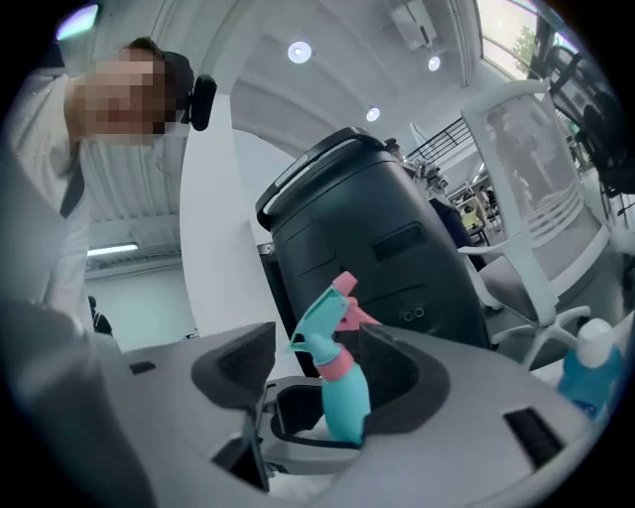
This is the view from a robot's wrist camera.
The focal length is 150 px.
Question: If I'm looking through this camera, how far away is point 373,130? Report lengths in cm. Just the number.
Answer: 420.7

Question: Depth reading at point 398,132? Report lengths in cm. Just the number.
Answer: 407.4

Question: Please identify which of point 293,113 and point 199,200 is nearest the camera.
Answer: point 199,200

